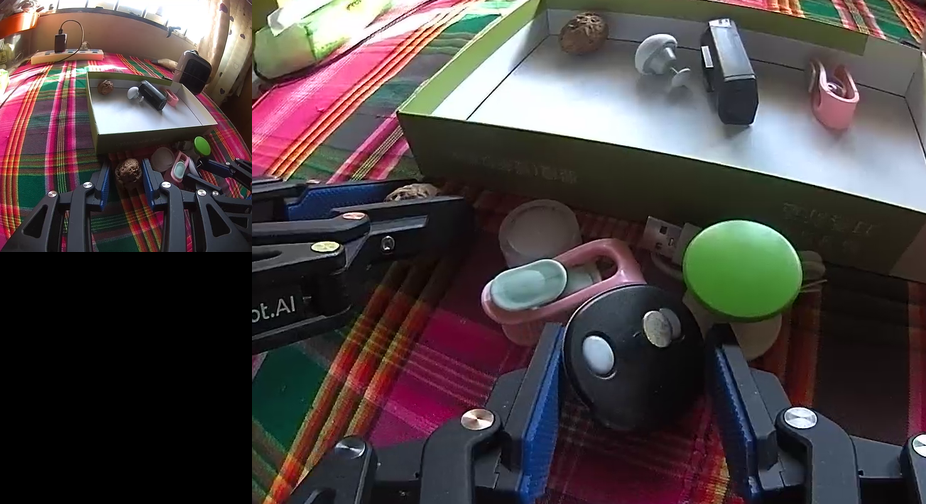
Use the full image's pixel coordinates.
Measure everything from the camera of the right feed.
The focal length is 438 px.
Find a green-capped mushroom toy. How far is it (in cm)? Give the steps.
Pixel: (740, 268)
Opposite edges: (692, 237), (784, 310)
Size in pixels = √((784 − 692)² + (310 − 237)²) = 117 px
Physical size ≈ 3.2 cm
Depth = focal length × physical size ÷ size in pixels = 438 × 3.2 ÷ 117 = 12.0 cm
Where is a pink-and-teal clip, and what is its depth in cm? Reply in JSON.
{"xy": [550, 286], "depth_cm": 12.2}
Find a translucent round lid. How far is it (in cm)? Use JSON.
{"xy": [536, 234], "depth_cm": 14.0}
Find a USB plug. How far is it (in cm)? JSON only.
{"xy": [664, 236], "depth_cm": 14.1}
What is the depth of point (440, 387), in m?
0.123
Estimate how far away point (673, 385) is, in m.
0.109
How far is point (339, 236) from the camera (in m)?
0.095
